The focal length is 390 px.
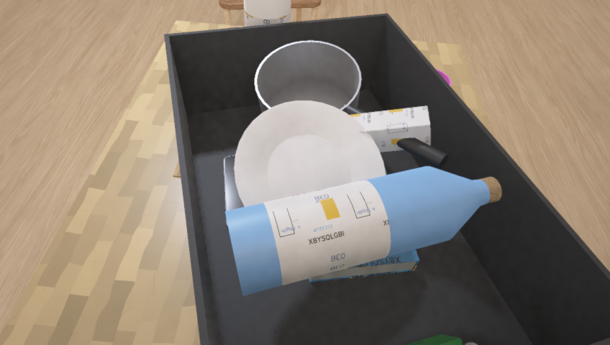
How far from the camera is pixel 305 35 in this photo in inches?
27.76

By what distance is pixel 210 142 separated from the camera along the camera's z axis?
0.714 metres

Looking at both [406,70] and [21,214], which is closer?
[406,70]

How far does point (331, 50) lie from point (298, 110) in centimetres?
19.8

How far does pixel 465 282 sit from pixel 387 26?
1.521 ft

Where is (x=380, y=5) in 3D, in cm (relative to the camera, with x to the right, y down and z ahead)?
(51.5, -114.7, 268.6)

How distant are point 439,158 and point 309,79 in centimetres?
32.7

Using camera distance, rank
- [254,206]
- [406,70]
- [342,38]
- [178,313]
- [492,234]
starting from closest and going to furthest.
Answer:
[254,206] → [178,313] → [492,234] → [406,70] → [342,38]

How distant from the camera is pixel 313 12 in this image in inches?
67.76

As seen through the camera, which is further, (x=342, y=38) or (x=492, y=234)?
(x=342, y=38)

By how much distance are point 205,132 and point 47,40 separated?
2022mm

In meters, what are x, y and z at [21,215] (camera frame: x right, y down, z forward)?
(-1.035, 0.156, 1.432)

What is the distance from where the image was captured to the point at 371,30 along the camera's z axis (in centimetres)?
73.8

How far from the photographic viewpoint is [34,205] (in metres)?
1.464

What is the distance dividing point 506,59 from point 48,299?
2.512 meters

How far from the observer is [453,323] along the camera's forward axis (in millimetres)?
520

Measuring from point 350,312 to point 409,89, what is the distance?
391 mm

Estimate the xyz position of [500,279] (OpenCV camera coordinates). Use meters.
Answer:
(0.272, 0.150, 0.546)

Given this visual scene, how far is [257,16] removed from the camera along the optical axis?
711 mm

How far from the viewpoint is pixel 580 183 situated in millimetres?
1695

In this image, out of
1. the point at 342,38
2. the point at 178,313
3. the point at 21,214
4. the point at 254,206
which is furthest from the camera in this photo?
the point at 21,214

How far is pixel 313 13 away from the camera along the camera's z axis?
5.658ft

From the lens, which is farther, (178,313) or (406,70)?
(406,70)
